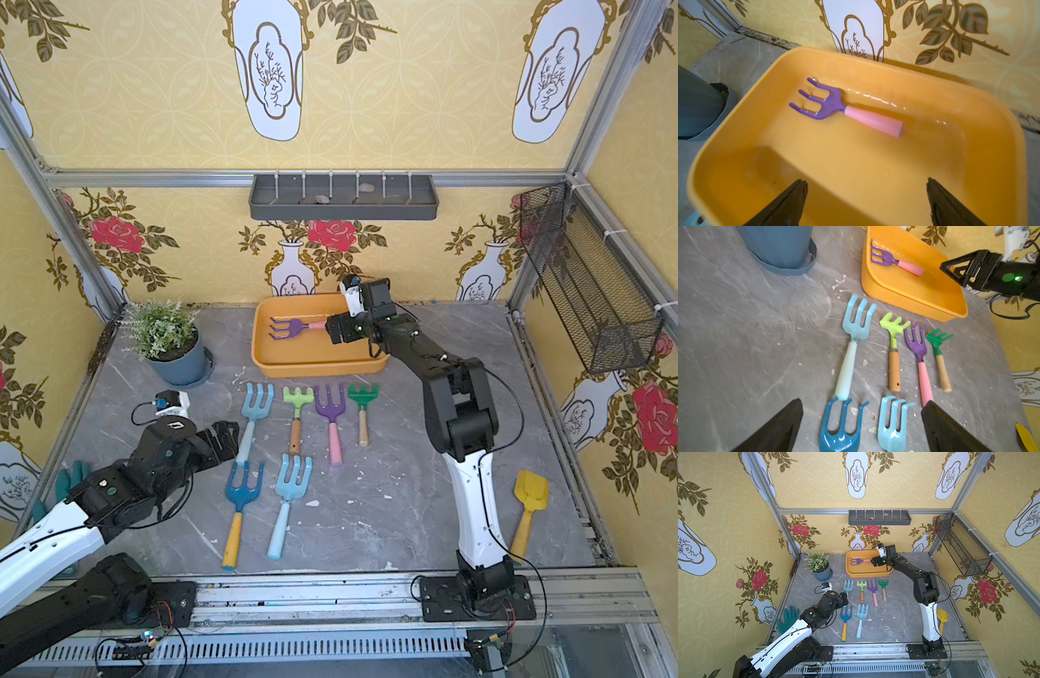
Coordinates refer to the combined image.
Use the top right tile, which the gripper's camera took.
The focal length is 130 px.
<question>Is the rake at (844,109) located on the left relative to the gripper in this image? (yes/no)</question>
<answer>yes</answer>
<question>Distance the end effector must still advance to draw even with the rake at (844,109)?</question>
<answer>6 in</answer>
